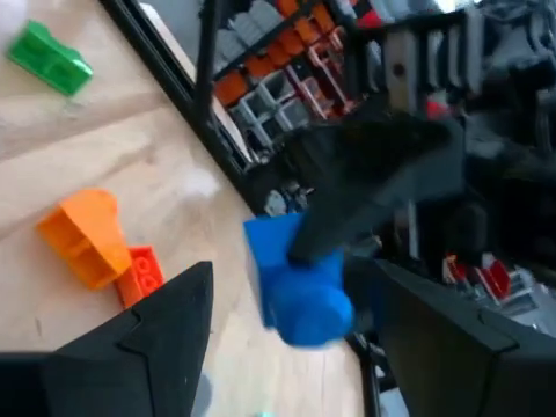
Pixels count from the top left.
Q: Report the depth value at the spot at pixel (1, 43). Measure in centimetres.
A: Approximately 30.8 cm.
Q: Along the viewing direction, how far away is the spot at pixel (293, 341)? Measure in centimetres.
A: Approximately 12.8 cm.
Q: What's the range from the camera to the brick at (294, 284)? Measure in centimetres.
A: Approximately 12.7 cm.
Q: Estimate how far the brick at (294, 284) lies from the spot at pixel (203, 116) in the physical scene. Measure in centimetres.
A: Approximately 46.5 cm.
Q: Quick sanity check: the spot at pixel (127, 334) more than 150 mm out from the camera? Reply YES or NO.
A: NO.
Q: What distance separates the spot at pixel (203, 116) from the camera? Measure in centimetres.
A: Approximately 54.8 cm.
